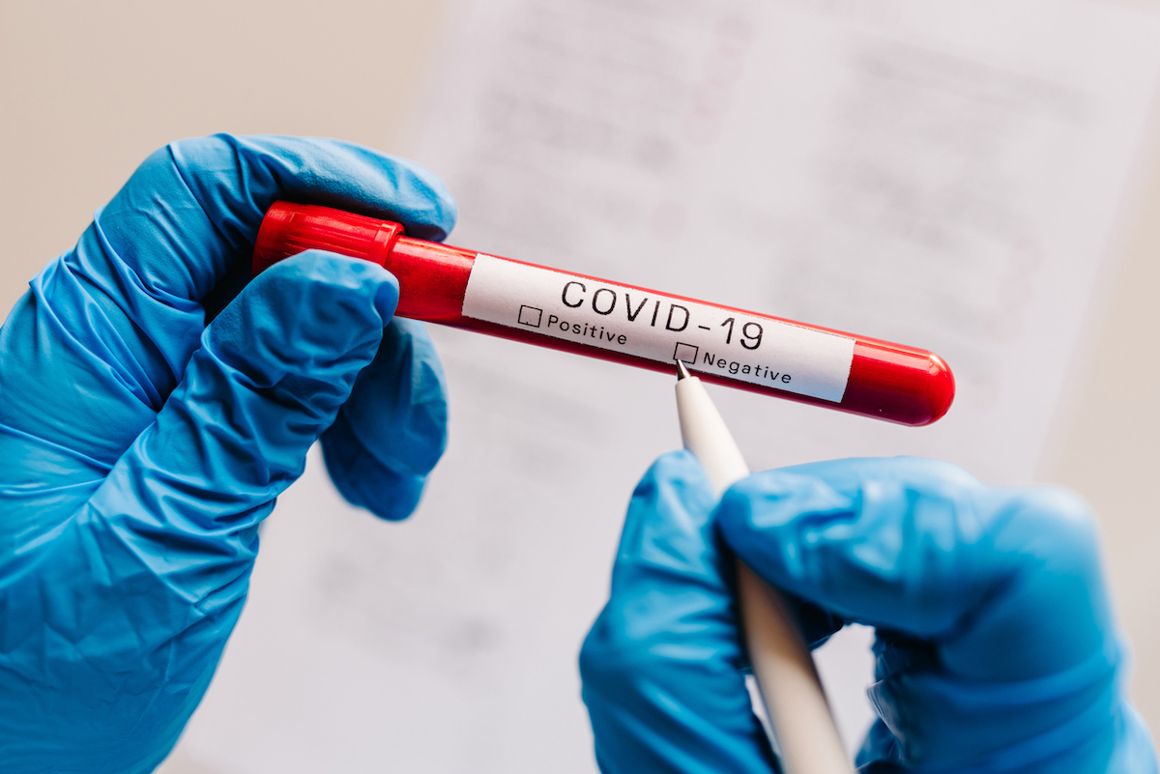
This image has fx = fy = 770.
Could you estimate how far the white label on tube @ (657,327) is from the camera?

10.9 centimetres.

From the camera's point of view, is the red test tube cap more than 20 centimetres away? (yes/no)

No.

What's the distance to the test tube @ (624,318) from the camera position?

10.9 centimetres.

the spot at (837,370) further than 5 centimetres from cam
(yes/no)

Yes.

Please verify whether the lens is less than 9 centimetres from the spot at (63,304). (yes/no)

No.

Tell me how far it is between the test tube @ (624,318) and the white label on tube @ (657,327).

0.5 centimetres.

